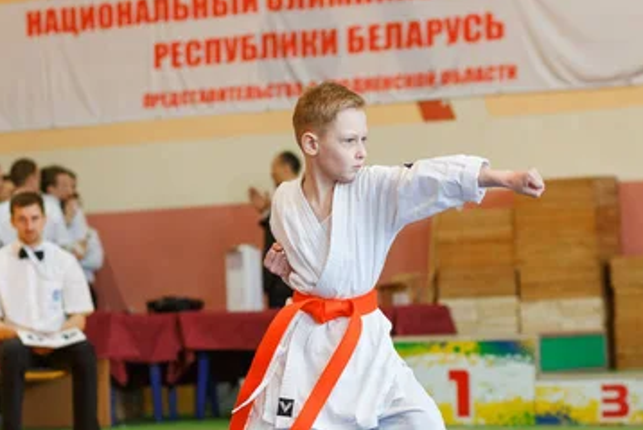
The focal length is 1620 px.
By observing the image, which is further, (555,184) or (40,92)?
(40,92)

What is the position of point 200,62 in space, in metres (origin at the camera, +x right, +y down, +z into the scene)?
(-0.98, -1.23, 13.15)

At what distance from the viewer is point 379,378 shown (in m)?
4.22

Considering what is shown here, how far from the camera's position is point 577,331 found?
11.1 m

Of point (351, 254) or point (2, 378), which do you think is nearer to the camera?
point (351, 254)

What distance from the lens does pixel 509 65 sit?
1211 centimetres

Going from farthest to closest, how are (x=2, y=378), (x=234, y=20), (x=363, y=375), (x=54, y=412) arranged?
(x=234, y=20) > (x=54, y=412) > (x=2, y=378) > (x=363, y=375)

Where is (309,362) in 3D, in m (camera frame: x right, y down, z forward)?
(-0.03, 0.39, 4.27)

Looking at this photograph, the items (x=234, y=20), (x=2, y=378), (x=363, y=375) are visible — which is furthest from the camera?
(x=234, y=20)

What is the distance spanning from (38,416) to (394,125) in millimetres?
3643

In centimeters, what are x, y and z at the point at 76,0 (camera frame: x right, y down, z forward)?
(-204, -178, 1359)

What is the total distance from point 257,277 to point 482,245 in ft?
5.30

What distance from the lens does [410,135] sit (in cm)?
1242

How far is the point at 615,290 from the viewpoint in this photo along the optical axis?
1113 centimetres

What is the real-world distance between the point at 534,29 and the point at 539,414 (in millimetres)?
3340

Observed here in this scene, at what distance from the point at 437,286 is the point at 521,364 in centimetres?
187

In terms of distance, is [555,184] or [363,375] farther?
[555,184]

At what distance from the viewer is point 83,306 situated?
8281 mm

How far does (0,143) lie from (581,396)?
617cm

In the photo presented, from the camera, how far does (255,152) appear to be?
12968 mm

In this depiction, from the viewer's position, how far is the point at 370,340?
428cm

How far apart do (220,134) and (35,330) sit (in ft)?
16.7

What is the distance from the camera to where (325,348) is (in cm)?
427
